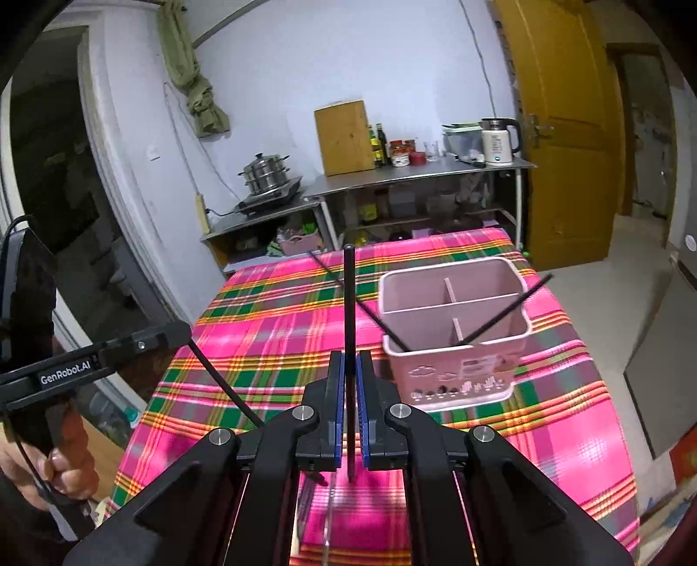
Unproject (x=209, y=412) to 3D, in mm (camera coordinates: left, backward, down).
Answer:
(222, -360, 192)

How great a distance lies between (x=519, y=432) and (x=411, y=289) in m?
0.216

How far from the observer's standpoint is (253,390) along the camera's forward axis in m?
0.383

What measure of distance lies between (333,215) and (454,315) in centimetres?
123.7

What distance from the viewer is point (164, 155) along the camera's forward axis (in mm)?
1056

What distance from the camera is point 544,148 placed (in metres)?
0.977

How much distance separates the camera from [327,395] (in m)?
0.087

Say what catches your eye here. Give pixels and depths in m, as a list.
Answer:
- pink divided utensil holder [453, 331]: 0.266 m
- plaid-covered table [270, 340]: 0.467 m
- steamer pot [262, 174]: 1.316 m

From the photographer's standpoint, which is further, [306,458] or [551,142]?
[551,142]

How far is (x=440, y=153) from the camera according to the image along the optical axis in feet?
4.584

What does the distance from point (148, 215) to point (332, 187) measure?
951mm

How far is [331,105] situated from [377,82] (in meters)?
0.316

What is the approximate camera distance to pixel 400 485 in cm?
22.4

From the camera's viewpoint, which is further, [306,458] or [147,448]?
[147,448]

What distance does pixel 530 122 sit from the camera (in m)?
0.917

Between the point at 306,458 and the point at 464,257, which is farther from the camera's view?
the point at 464,257

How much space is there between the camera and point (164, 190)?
1.094m

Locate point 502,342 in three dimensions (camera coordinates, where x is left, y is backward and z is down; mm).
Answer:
(-143, -215, 46)
